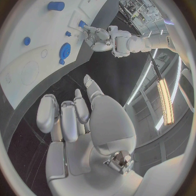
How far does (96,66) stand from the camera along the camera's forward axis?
2.644 ft

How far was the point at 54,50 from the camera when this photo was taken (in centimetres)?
13.7

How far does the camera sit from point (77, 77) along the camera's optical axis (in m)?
0.824

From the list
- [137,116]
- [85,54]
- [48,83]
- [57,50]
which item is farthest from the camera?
[137,116]

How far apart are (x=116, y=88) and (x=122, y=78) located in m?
0.187

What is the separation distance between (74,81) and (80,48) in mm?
550

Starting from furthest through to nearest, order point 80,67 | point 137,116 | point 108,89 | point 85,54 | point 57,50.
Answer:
1. point 137,116
2. point 108,89
3. point 80,67
4. point 85,54
5. point 57,50

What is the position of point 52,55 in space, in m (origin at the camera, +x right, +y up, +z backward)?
(-0.158, 0.122, -0.140)

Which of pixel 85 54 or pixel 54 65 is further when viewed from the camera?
pixel 85 54

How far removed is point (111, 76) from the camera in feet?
2.926

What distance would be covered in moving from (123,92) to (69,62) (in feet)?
3.406

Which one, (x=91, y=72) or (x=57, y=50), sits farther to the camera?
(x=91, y=72)

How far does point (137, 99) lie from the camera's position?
255.4 centimetres

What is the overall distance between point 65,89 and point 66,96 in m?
0.071

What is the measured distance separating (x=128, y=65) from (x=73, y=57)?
88.4 centimetres

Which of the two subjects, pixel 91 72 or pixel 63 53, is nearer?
pixel 63 53

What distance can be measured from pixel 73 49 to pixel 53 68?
0.131 m

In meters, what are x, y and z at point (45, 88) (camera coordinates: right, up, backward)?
(-0.242, 0.038, -0.195)

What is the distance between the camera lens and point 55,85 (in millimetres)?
572

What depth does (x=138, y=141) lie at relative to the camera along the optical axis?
63.18 inches

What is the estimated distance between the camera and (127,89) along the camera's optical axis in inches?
41.05

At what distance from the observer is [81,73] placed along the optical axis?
81.9cm

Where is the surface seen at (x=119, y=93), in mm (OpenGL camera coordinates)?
(426, 63, -1072)
